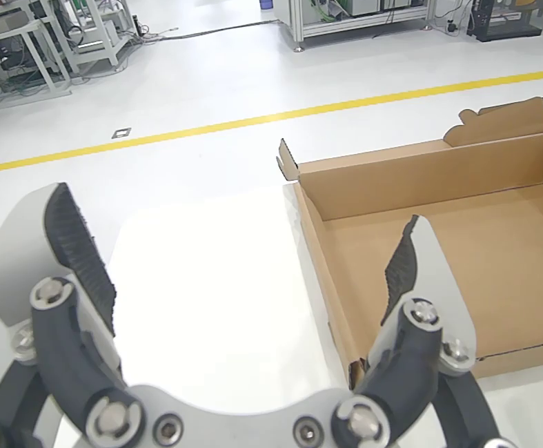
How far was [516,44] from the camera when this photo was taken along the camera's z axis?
243.3 centimetres

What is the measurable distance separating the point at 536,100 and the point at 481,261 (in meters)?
0.239

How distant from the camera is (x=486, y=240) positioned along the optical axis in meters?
0.376

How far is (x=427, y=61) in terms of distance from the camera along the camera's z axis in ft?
7.732

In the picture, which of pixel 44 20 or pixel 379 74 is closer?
pixel 379 74

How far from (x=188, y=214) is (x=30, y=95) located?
11.935ft

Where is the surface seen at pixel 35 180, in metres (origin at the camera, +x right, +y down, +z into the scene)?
(-1.449, -0.262, 1.856)

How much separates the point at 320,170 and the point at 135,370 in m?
0.290

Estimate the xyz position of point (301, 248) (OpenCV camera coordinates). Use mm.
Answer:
(35, 28, 400)

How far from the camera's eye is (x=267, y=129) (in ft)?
6.412

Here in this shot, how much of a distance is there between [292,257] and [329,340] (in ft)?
0.345

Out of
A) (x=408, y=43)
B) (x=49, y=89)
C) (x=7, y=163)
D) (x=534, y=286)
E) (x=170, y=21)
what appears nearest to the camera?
(x=534, y=286)

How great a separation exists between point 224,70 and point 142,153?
124.6 cm

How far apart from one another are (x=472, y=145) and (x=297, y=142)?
1.464 metres

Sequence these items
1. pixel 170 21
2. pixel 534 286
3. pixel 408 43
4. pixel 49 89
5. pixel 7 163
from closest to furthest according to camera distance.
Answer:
pixel 534 286 < pixel 7 163 < pixel 408 43 < pixel 49 89 < pixel 170 21

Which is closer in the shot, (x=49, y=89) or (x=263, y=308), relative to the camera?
(x=263, y=308)

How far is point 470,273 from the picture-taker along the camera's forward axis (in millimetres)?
349

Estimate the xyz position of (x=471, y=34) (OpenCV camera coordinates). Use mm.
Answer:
(1641, -1548, 2678)

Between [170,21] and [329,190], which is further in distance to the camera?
[170,21]

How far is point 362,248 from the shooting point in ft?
1.268

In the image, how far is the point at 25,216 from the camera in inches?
3.37

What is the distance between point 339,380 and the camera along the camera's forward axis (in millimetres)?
295

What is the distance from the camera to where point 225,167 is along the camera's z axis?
1737 mm
